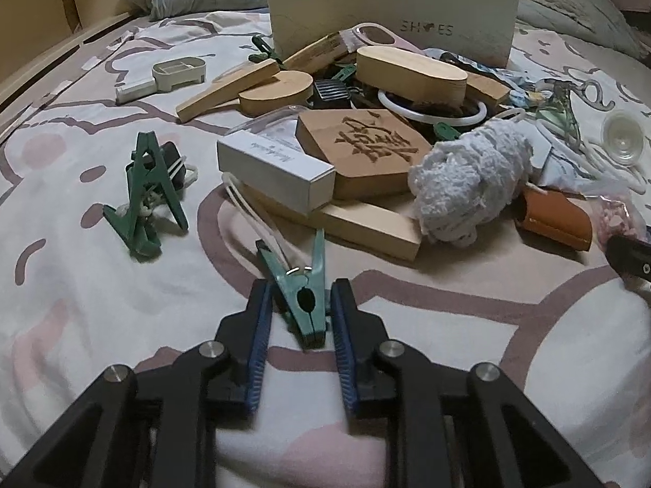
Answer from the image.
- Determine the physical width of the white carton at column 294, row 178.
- Looks like 2.6 cm.
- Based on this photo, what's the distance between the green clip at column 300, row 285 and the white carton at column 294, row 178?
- ~4.6 cm
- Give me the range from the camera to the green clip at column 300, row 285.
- Somewhere near 11.8 cm.
